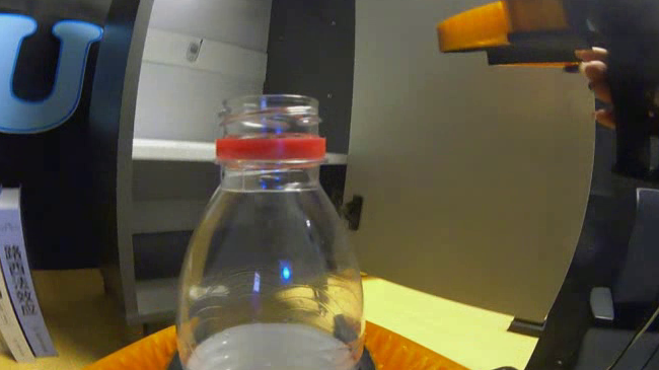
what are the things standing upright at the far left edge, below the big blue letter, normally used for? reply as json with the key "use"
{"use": "reading"}
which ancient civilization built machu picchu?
the inca built machu picchu in the 15th century.
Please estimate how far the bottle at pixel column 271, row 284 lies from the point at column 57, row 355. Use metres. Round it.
0.49
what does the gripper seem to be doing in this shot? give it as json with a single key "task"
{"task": "holding or grasping a clear plastic bottle"}
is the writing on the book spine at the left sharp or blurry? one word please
blurry
